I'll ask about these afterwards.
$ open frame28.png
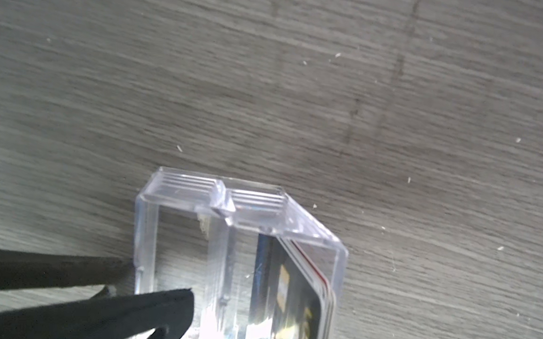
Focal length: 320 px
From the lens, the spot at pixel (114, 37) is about 149 mm away.
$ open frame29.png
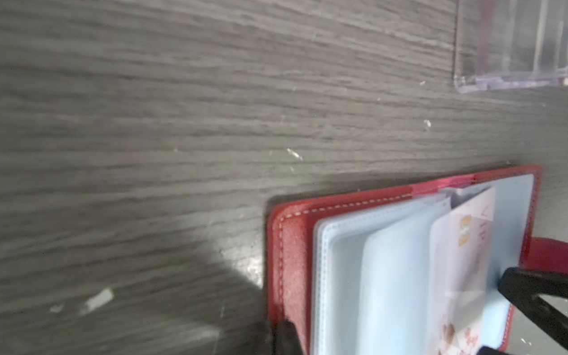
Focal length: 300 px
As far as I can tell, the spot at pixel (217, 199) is 81 mm from the camera.
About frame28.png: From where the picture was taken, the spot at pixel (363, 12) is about 133 mm away.
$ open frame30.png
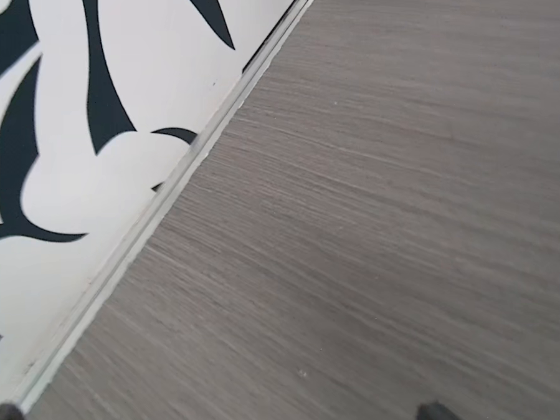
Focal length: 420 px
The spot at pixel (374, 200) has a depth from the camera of 285 mm.
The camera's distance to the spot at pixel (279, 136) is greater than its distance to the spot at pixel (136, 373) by 86 mm.
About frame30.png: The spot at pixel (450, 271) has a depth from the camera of 249 mm.
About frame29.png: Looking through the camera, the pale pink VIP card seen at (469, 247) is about 140 mm away.
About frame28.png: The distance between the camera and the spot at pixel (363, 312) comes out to 143 mm.
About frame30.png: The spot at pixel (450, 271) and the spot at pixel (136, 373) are 191 mm apart.
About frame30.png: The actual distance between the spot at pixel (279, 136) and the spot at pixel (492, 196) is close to 149 mm.
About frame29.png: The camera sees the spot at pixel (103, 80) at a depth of 63 mm.
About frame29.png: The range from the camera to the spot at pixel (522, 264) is 171 mm.
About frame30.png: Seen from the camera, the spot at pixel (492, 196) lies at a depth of 270 mm.
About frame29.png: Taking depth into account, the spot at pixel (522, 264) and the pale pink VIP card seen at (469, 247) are 57 mm apart.
